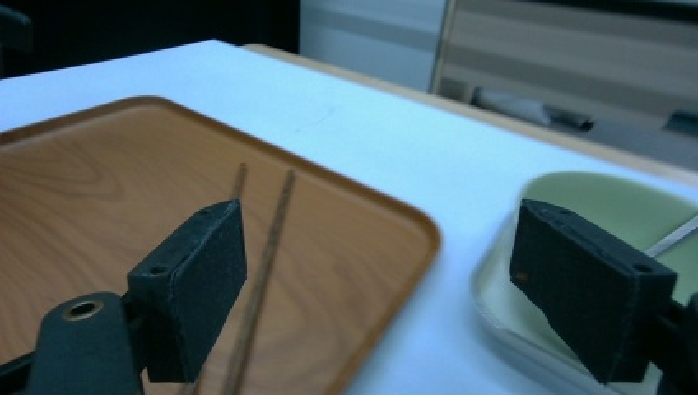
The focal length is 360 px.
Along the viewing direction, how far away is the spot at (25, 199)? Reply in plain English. The camera is 10.4 in from the spot at (25, 199).
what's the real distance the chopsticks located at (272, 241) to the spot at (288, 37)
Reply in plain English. Straight line: 58.2 in.
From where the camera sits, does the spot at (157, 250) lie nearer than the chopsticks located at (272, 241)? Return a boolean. True
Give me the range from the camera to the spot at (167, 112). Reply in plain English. Estimated at 15.6 in.
